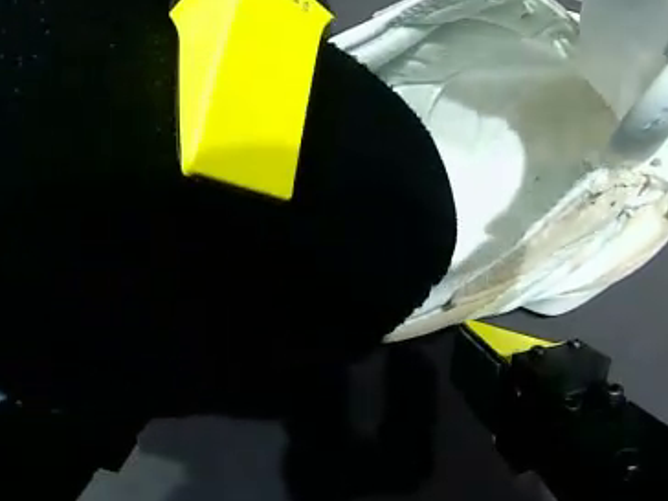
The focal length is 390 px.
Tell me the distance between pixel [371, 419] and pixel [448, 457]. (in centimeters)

4.3 cm

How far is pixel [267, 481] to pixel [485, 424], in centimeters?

10.5 cm

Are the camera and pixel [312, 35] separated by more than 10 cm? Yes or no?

no

